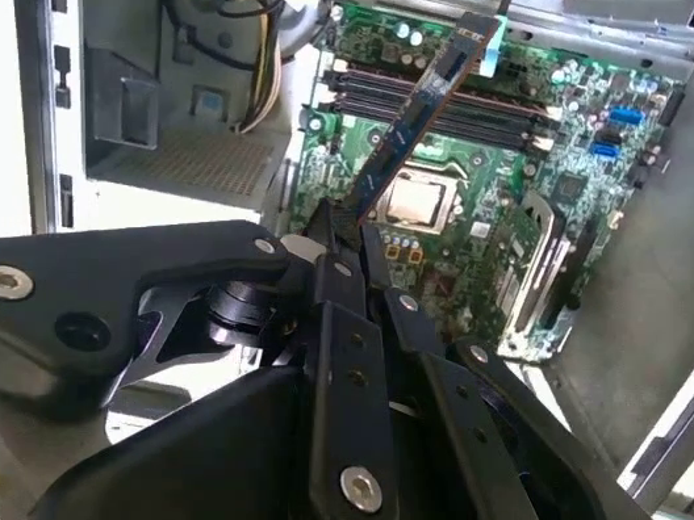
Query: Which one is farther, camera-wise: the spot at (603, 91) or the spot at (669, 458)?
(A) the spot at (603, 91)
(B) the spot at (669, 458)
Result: (A) the spot at (603, 91)
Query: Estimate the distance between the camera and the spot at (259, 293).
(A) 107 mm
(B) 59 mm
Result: (A) 107 mm
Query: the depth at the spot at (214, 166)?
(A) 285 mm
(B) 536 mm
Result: (A) 285 mm
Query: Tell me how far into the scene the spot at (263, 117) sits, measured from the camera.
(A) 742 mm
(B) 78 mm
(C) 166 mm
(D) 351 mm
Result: (D) 351 mm
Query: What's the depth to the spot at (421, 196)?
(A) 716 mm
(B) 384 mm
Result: (B) 384 mm
